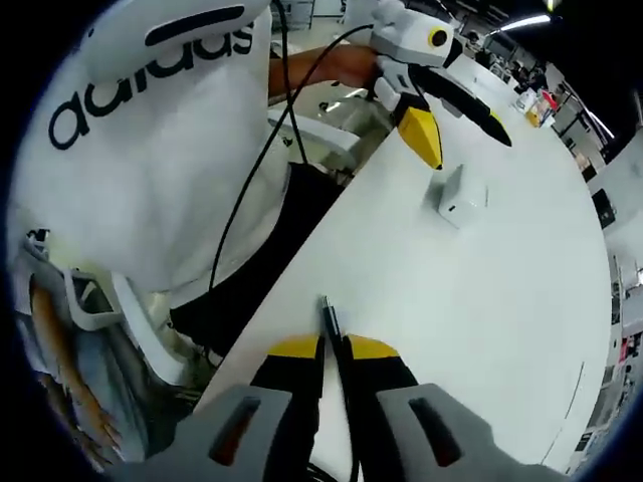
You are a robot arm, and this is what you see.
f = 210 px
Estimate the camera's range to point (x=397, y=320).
0.134 m

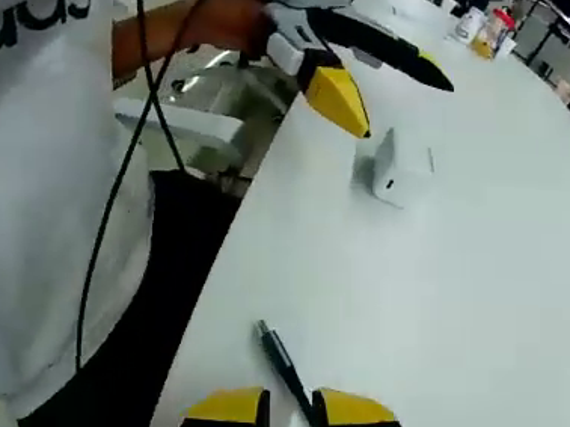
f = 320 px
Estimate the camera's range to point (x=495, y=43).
0.669 m

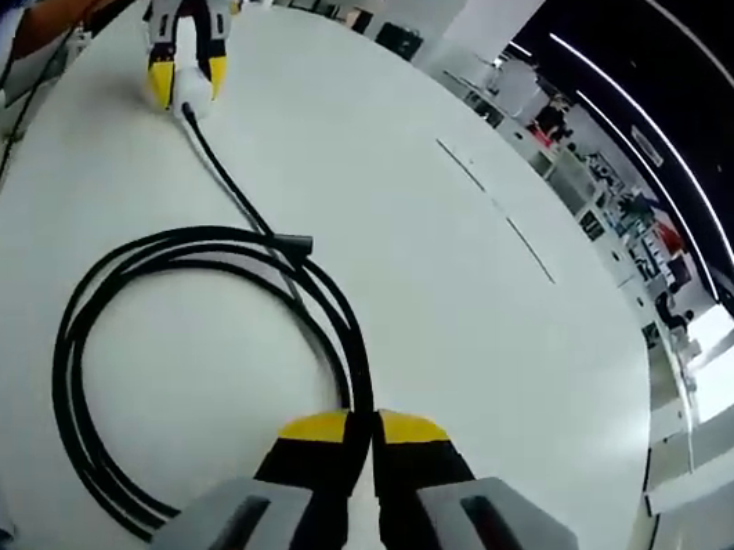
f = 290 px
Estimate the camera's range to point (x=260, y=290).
0.154 m

